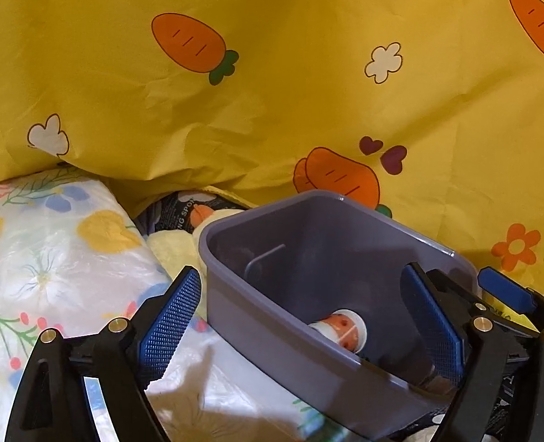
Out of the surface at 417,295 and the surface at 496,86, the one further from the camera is the surface at 496,86.
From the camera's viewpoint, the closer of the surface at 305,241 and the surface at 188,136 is the surface at 305,241.
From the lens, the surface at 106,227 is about 10.9 inches away.
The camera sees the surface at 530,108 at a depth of 8.9 inches.
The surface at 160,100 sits 15.0 inches from the camera.
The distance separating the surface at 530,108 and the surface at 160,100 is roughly 21.6 inches.
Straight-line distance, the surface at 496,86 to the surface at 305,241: 13.9 inches.
